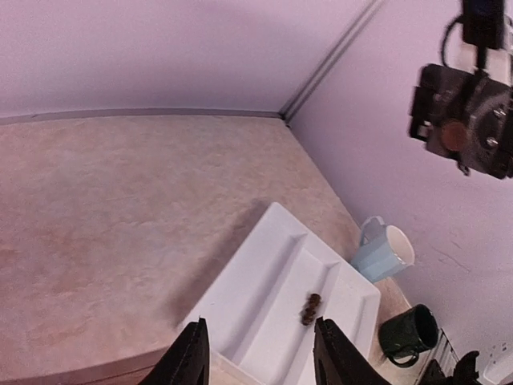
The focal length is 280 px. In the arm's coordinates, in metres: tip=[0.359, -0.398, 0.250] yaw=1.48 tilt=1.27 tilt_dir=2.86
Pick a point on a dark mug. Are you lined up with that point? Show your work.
Dark mug: at (409, 334)
Where the gripper would land if lowered straight down: (146, 376)
Error right in the image ≈ 0.395 m
Error up in the image ≈ 0.064 m
Image right, in the arm's axes = (cos(yaw), sin(yaw)) = (cos(1.48), sin(1.48)) = (0.091, 0.996)
Image up, in the arm's axes = (-sin(yaw), cos(yaw)) = (-0.996, 0.091)
Move = error right × image right + error up × image up = 0.395 × (0.091, 0.996) + 0.064 × (-0.996, 0.091) = (-0.028, 0.399) m
Goal = tip + move = (0.359, -0.398) + (-0.028, 0.399) = (0.331, 0.001) m
Distance to move = √((-0.028)² + 0.399²) = 0.400 m
Lined up (within 0.02 m)? 0.400 ≥ 0.02, so no
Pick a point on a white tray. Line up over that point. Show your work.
White tray: at (252, 306)
Where the gripper would land if lowered straight down: (146, 376)
Error right in the image ≈ 0.127 m
Error up in the image ≈ 0.112 m
Image right, in the arm's axes = (cos(yaw), sin(yaw)) = (cos(1.48), sin(1.48)) = (0.091, 0.996)
Image up, in the arm's axes = (-sin(yaw), cos(yaw)) = (-0.996, 0.091)
Move = error right × image right + error up × image up = 0.127 × (0.091, 0.996) + 0.112 × (-0.996, 0.091) = (-0.100, 0.137) m
Goal = tip + move = (0.359, -0.398) + (-0.100, 0.137) = (0.259, -0.261) m
Distance to move = √((-0.100)² + 0.137²) = 0.170 m
Lined up before the move (within 0.02 m)? 0.170 ≥ 0.02, so no
